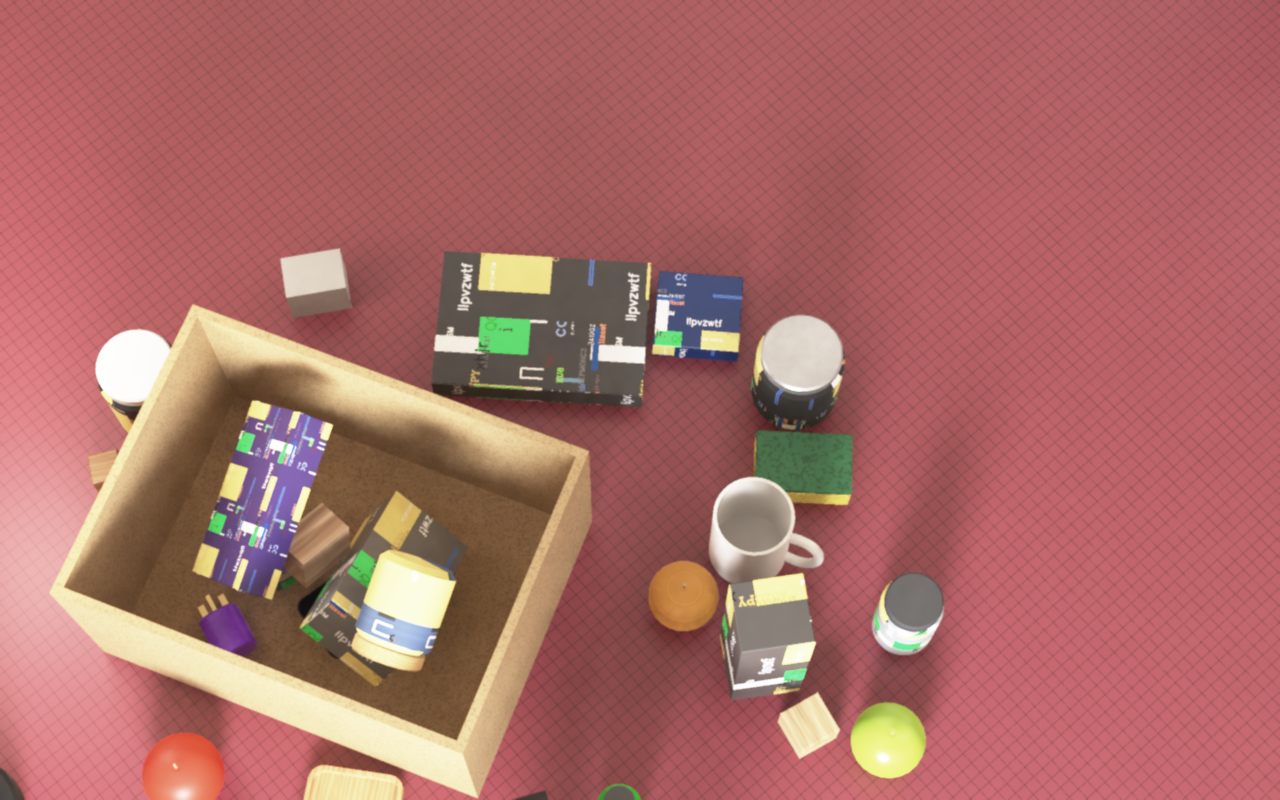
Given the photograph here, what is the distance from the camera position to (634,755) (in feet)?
7.001

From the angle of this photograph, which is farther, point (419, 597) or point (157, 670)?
point (157, 670)

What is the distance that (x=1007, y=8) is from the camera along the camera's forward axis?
7.953 ft

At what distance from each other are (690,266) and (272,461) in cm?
52.6

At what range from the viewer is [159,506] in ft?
7.030

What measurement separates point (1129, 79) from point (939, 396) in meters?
0.433

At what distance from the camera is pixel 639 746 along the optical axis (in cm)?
213.7

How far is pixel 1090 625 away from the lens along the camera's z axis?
7.161 ft

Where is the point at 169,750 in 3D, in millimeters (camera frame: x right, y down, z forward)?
(-443, 330, 2064)

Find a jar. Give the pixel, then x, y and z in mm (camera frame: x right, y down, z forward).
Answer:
(797, 372), at (155, -27, 2151)

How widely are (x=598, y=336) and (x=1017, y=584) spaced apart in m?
0.493

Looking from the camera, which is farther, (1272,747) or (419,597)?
(1272,747)

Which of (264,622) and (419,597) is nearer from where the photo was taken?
(419,597)

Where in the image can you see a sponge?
(806, 464)

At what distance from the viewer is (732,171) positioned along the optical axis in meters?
2.352

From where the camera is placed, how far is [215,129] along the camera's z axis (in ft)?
7.758

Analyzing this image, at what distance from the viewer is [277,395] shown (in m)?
2.195

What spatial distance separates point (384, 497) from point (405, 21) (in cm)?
55.0

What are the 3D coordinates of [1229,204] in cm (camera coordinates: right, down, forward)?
(63.1, -20.9, 234.4)
